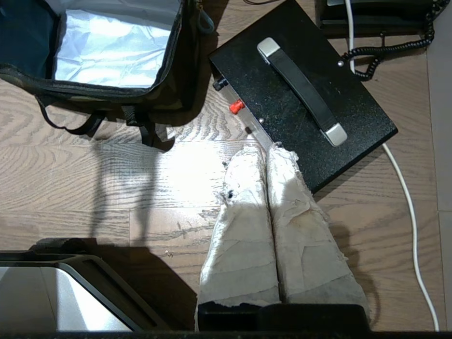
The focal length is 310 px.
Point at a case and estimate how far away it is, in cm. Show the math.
Pixel: (303, 96)
Edges: (244, 29), (352, 164)
Apparent span = √((352 - 244)² + (164 - 29)²) = 173 px
Real span ≈ 26.5 cm
Depth = focal length × real span / apparent span = 310 × 26.5 / 173 = 47.5 cm
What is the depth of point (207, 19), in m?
0.61
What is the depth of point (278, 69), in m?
0.47
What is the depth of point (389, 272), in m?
0.58
